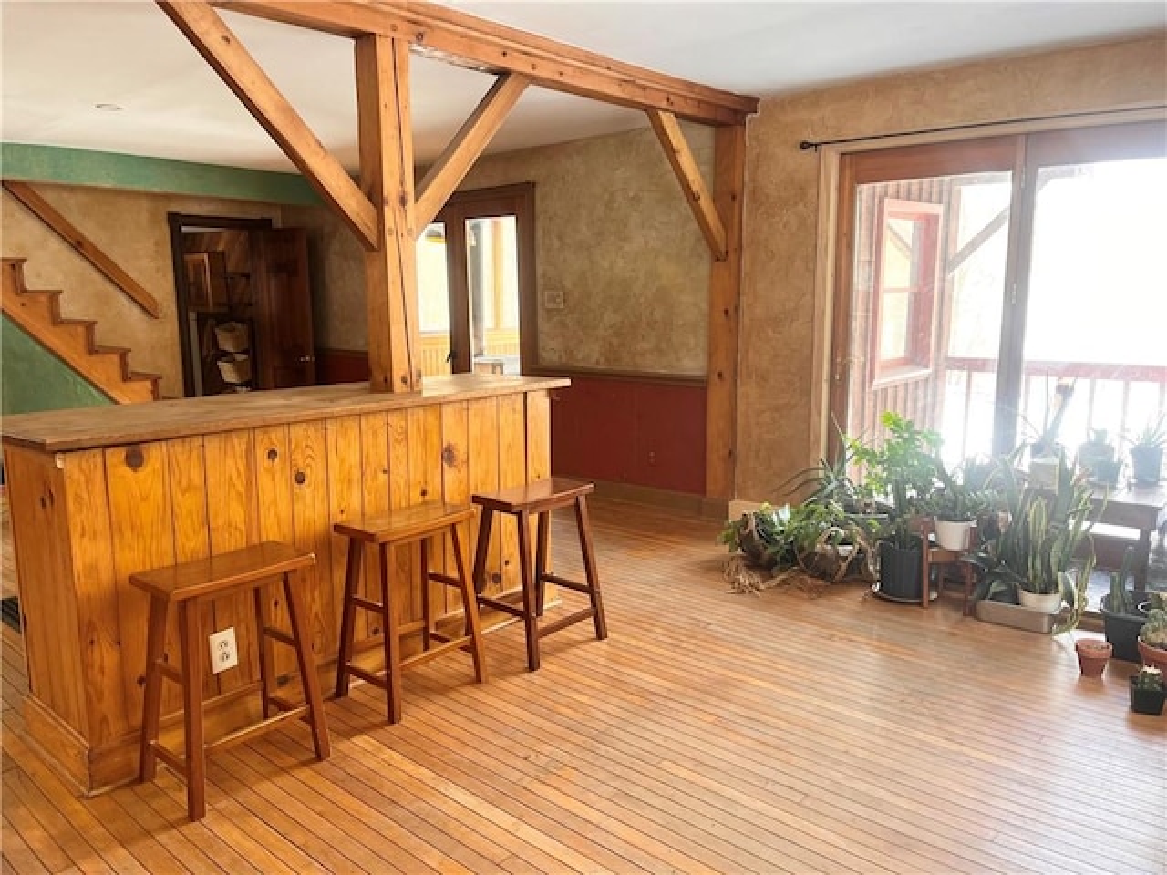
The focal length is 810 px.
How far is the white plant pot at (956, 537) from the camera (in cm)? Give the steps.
Edge pixels: (934, 524), (975, 524)
Physical size ≈ 18.5 cm
Apparent size = 975 − 934 = 41 px
Distance = focal length × physical size / apparent size = 810 × 18.5 / 41 = 365.5 cm
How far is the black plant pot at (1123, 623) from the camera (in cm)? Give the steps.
Edge pixels: (1131, 592), (1123, 661)
Physical size ≈ 26.6 cm
Apparent size = √((1131 − 1123)² + (661 − 592)²) = 69 px
Distance = focal length × physical size / apparent size = 810 × 26.6 / 69 = 312.3 cm
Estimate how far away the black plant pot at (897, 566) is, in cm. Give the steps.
Edge pixels: (900, 541), (901, 601)
Physical size ≈ 27.4 cm
Apparent size = √((901 − 900)² + (601 − 541)²) = 60 px
Distance = focal length × physical size / apparent size = 810 × 27.4 / 60 = 369.9 cm
